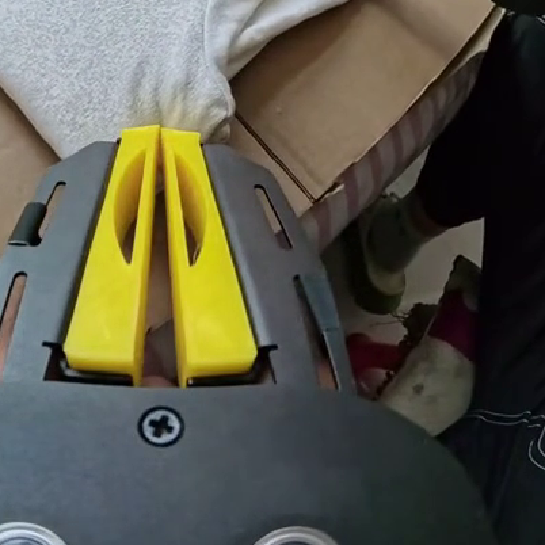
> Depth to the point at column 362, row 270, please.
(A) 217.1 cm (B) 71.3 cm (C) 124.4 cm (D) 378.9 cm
(C) 124.4 cm
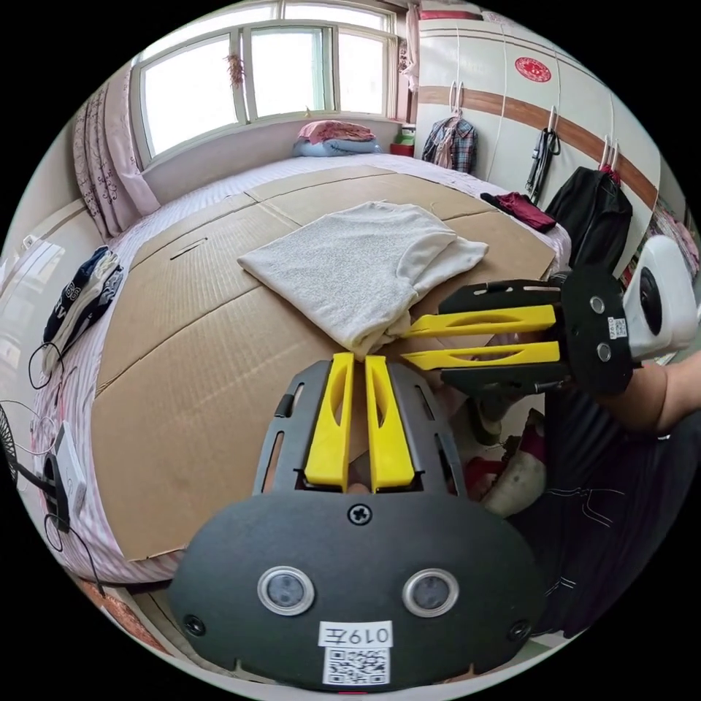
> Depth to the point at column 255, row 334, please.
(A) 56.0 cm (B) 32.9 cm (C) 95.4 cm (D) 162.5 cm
(B) 32.9 cm
